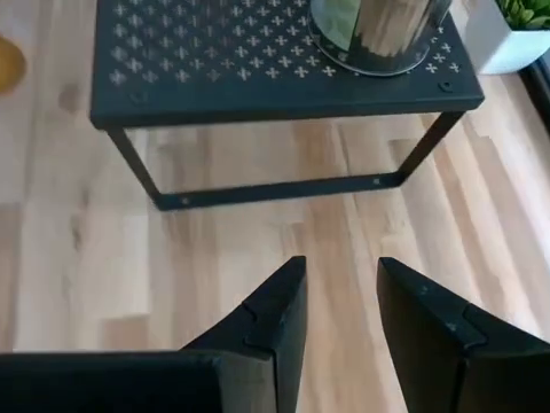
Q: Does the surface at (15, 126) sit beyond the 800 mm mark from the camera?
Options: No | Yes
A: No
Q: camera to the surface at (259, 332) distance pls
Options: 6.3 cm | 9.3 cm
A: 6.3 cm
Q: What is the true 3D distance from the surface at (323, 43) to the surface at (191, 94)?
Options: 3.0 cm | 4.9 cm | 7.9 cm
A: 7.9 cm
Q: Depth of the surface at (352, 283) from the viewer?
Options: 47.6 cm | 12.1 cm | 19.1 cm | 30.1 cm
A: 30.1 cm
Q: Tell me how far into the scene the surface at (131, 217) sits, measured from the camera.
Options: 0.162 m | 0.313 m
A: 0.313 m
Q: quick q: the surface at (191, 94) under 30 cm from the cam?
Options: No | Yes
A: Yes
